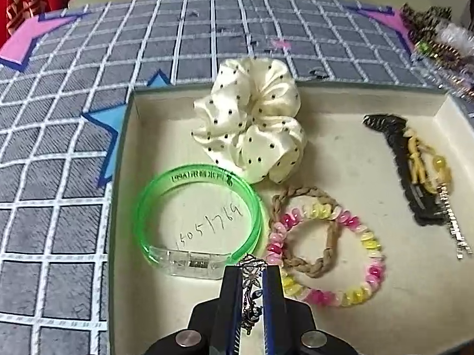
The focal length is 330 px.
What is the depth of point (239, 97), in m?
0.195
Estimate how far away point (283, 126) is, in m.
0.210
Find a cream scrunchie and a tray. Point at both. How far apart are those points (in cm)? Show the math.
Cream scrunchie: pixel (248, 130), depth ~ 19.0 cm
Tray: pixel (435, 301), depth ~ 17.9 cm
Difference in the image plane ~ 16.2 cm
Depth difference = 19.0 - 17.9 = 1.1 cm
Distance = sqrt(difference in the image plane**2 + depth difference**2) = sqrt(16.2**2 + 1.1**2) = 16.2 cm
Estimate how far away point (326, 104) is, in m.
0.258
